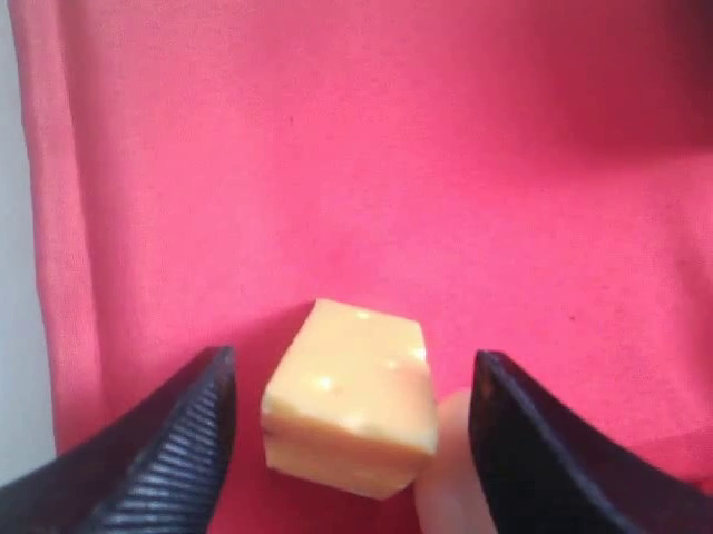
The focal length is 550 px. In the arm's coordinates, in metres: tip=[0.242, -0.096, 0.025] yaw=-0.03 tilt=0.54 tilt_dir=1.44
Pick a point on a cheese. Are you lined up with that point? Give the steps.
Cheese: pixel (351, 413)
Going straight down, the gripper lands at: (362, 388)
Error right in the picture ≈ -0.003 m
Error up in the picture ≈ -0.004 m
Picture right, in the arm's axes = (cos(yaw), sin(yaw)) = (cos(-0.03), sin(-0.03)) = (1.000, -0.030)
Picture up, in the arm's axes = (-sin(yaw), cos(yaw)) = (0.030, 1.000)
Move = error right * picture right + error up * picture up = -0.003 * (1.000, -0.030) + (-0.004) * (0.030, 1.000) = (-0.003, -0.004) m
New position = tip + move = (0.242, -0.096) + (-0.003, -0.004) = (0.239, -0.100) m
Distance to move = sqrt((-0.003)^2 + (-0.004)^2) = 0.005 m
Lined up (within 0.02 m)? 0.005 < 0.02, so yes
